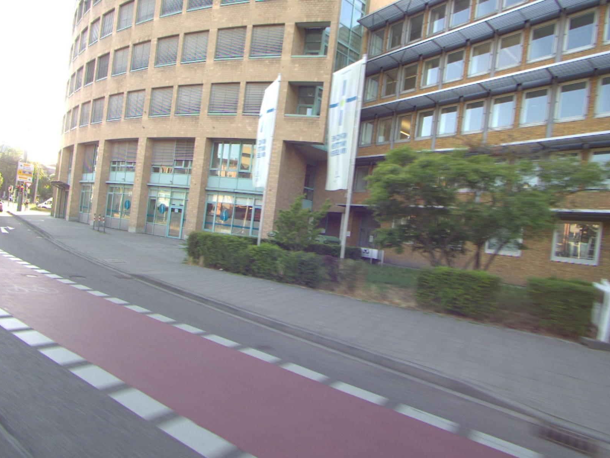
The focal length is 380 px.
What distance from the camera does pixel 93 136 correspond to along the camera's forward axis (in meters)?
31.4

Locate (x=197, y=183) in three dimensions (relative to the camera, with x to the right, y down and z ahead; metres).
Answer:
(-7.18, -2.94, 25.00)

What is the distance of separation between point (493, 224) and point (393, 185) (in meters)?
3.04

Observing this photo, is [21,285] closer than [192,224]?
Yes

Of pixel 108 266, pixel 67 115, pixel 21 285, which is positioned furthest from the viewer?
pixel 67 115

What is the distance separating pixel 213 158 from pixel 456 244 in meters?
18.3

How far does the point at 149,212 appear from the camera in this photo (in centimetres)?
2799

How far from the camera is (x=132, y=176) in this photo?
29.0 meters

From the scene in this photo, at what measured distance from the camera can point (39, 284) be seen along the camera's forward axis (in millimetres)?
7316

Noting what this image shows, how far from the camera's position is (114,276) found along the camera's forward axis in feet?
32.5

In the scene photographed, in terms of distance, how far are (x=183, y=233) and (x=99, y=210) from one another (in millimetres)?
9404

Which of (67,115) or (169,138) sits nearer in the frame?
(169,138)

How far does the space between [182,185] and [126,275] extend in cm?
1701

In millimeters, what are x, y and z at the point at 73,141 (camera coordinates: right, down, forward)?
(-21381, -7794, 34470)

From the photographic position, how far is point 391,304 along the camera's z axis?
924 centimetres

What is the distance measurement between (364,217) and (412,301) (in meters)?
18.4

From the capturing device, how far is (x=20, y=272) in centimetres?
839

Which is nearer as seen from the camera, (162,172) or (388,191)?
(388,191)

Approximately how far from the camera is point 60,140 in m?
39.3

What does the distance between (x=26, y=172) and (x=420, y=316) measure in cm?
5531

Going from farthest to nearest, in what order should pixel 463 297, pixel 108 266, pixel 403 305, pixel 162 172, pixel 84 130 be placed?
pixel 84 130, pixel 162 172, pixel 108 266, pixel 403 305, pixel 463 297

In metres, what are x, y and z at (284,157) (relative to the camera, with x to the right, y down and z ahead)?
(-1.28, -4.35, 23.85)

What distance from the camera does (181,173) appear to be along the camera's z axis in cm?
2739
